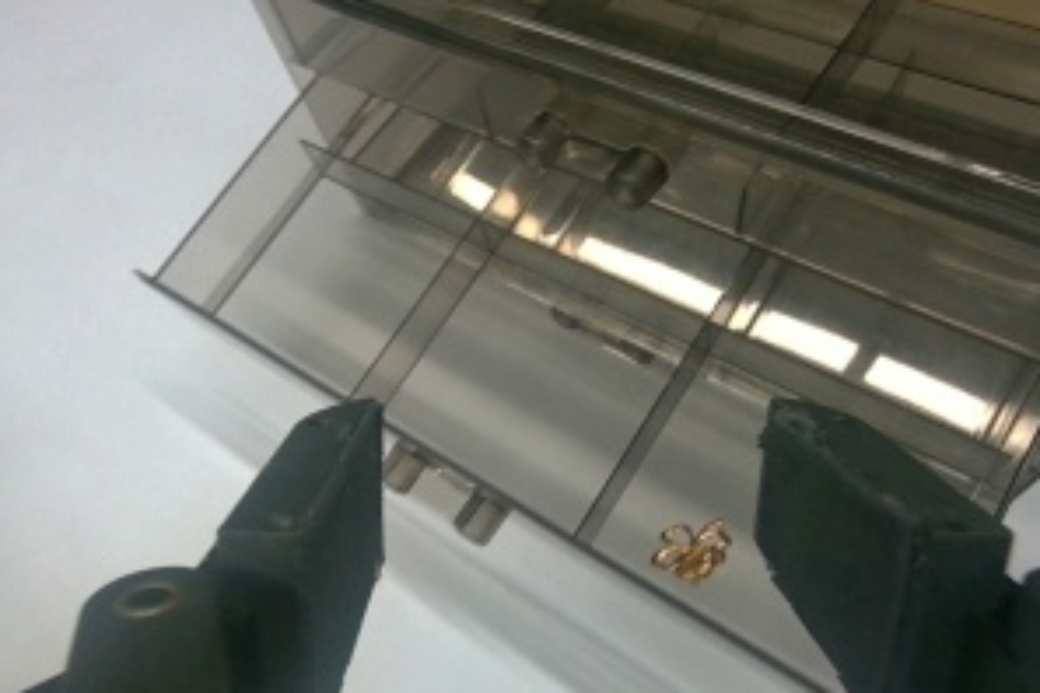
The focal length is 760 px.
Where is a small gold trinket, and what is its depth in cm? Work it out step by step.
Pixel: (691, 551)
Endpoints: (662, 532), (722, 562)
Apparent size = √((722 − 662)² + (562 − 532)²) = 67 px
Real size ≈ 1.7 cm
Depth = focal length × real size / apparent size = 760 × 1.7 / 67 = 19.3 cm
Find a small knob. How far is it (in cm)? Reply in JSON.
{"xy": [635, 169], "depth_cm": 16.7}
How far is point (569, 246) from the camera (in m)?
0.218
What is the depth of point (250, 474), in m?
0.254
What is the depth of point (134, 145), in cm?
34.0
